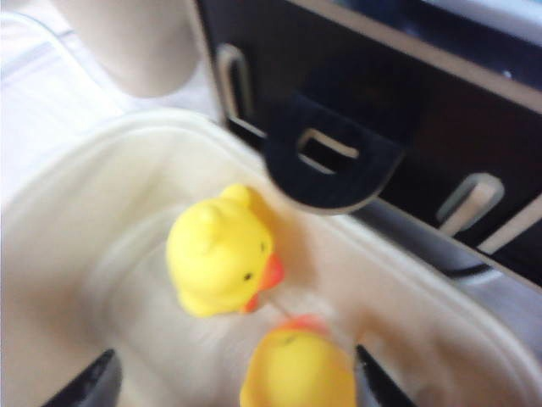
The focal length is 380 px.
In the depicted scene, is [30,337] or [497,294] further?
[497,294]

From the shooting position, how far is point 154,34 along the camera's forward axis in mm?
179

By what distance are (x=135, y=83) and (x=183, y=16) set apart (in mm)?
45

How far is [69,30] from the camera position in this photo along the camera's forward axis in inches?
9.59

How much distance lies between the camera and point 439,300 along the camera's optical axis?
113 mm

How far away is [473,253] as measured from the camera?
123mm

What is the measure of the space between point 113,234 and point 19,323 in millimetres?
46

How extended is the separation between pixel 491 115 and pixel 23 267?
0.153m

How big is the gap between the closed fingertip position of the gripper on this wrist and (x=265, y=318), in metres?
0.065

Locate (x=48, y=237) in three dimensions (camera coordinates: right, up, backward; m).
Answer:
(-0.085, -0.013, -0.144)

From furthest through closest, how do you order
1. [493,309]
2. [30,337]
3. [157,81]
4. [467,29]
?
[157,81]
[493,309]
[30,337]
[467,29]

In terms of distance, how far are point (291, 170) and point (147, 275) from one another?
0.098 meters

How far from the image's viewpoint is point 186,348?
0.156 metres

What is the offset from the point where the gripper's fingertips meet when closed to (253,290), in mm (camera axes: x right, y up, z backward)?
(1, 6, -40)

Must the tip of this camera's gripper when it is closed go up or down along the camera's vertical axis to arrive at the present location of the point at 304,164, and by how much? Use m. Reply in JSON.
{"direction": "up", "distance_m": 0.047}

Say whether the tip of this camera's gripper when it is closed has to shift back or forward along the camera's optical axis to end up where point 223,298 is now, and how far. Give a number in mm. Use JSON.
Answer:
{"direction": "forward", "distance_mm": 36}

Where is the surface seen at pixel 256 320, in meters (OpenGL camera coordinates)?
(-0.008, -0.049, -0.160)

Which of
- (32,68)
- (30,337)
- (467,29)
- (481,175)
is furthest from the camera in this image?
(32,68)

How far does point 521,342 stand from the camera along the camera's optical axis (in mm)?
109

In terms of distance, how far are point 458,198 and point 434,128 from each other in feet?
0.082

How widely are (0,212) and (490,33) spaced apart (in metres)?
0.153

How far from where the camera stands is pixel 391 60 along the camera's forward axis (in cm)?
8.5

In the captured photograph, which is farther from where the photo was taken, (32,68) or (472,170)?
(32,68)

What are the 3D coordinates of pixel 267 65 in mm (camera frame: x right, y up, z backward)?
(-2, 38, -106)

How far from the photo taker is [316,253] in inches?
5.38

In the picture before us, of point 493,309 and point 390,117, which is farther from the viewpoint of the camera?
point 493,309

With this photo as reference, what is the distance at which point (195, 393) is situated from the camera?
14.9 cm
